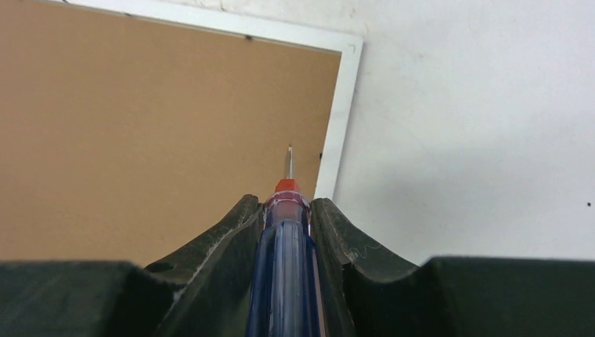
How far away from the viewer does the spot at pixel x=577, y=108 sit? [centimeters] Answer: 27.8 centimeters
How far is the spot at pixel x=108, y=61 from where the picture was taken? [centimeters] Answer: 28.6 centimeters
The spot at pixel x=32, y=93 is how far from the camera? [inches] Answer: 11.4 inches
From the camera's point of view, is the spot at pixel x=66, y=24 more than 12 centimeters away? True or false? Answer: True
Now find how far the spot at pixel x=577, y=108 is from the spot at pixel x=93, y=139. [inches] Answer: 16.1 inches
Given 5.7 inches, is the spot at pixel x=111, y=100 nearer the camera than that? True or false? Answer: False
